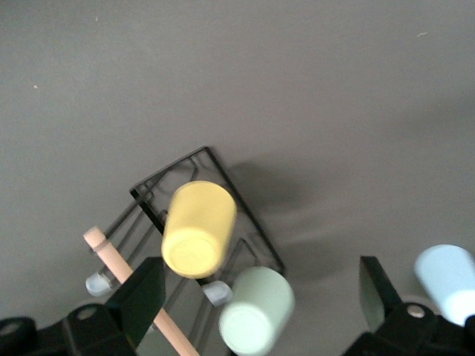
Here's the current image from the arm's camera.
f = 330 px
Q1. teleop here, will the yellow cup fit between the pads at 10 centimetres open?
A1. yes

